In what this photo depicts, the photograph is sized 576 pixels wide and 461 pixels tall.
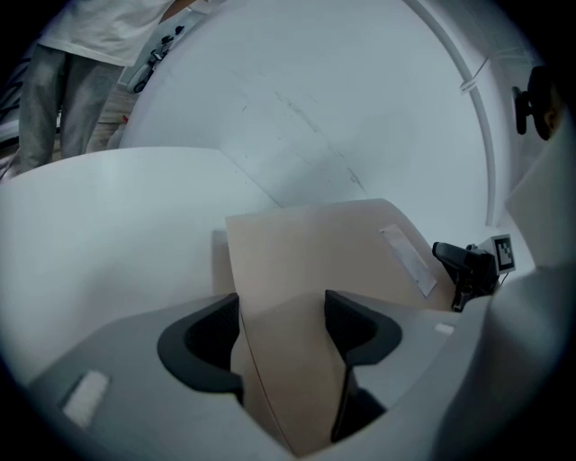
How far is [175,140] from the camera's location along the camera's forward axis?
0.411m

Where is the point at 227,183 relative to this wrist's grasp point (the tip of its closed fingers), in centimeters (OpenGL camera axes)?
(-16.1, 17.1, -22.1)

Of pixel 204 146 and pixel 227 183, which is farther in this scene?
pixel 204 146

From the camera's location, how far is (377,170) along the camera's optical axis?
17.62 inches

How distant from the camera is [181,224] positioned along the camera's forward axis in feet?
0.535

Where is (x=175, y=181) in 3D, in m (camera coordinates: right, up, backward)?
(-0.189, 0.081, -0.190)

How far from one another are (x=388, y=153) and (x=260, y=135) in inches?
19.12

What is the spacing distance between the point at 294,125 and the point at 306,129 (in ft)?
0.137

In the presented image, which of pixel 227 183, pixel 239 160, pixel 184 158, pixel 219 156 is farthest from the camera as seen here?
pixel 239 160

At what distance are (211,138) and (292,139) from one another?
0.988ft

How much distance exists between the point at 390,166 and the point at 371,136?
0.142 meters

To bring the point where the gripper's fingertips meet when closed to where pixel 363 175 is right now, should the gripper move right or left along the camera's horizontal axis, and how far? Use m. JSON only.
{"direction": "right", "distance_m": 0.289}

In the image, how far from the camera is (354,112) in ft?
1.179

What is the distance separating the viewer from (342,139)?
409 millimetres

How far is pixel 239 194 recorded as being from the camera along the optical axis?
347 millimetres

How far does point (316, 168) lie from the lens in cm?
46.2

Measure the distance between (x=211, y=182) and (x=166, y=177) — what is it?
109mm

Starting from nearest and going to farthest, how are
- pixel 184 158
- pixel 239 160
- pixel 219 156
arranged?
pixel 184 158
pixel 219 156
pixel 239 160

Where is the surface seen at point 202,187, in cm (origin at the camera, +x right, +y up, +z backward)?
(-16.8, 8.1, -24.2)

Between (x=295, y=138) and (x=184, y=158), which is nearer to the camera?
(x=184, y=158)

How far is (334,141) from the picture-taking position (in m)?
0.416

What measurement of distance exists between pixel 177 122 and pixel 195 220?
0.545 m

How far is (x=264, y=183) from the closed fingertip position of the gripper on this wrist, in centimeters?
45.2

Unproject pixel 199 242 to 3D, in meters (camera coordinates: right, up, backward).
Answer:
(-0.121, -0.020, -0.172)

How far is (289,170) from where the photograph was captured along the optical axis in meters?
0.469

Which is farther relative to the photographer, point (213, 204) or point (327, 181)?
point (327, 181)
